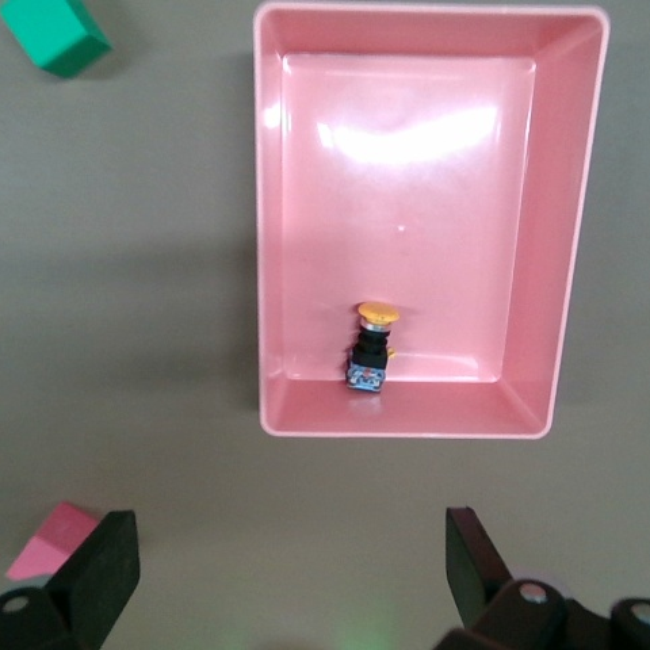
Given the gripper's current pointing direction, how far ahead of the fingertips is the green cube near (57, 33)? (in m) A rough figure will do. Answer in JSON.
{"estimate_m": 0.26}

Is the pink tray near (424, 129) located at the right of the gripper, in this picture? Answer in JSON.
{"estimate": true}

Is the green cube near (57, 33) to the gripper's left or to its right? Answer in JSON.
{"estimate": "left"}

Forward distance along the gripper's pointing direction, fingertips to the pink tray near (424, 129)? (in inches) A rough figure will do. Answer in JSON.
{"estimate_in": 13}

